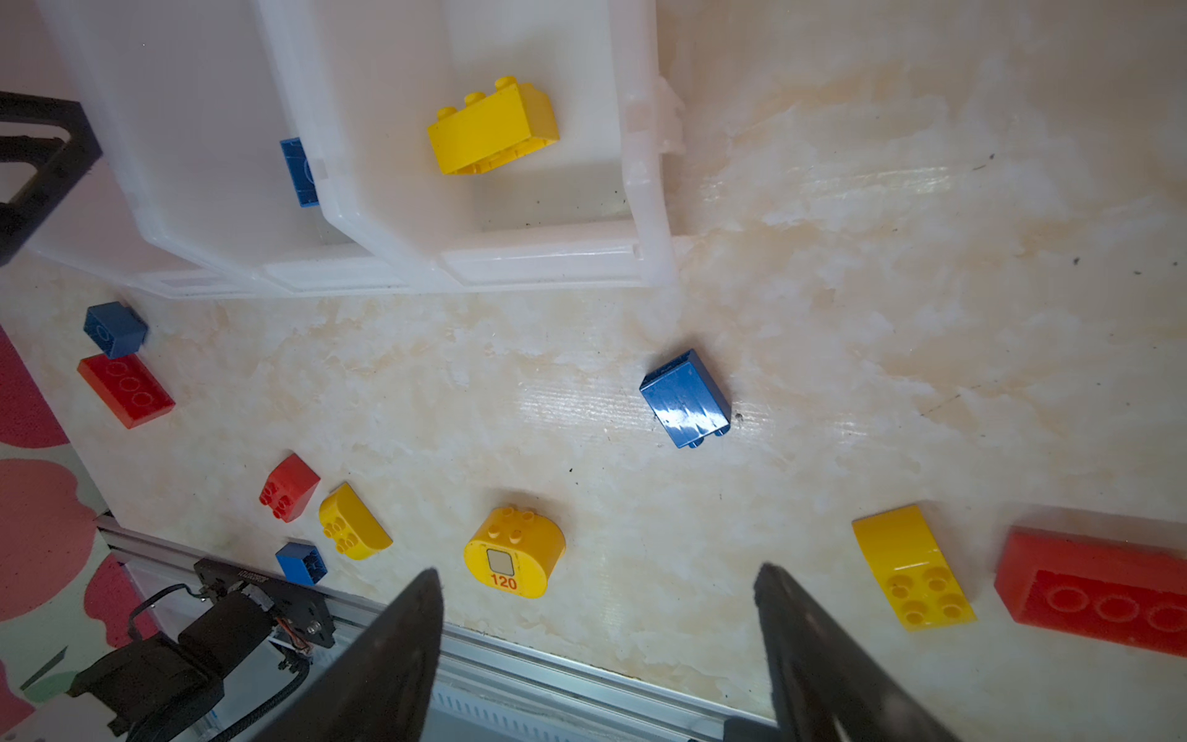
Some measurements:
Operator: Exchanging the blue brick at (682, 392) with the yellow brick at (909, 565), does the blue brick at (682, 392) travel toward the image's right or left side?
a. right b. left
Robot: a. right
Operator: In this photo, which edge of the blue brick at (682, 392) faces toward the yellow brick at (909, 565): right or left?
a. left b. right
Robot: b. right
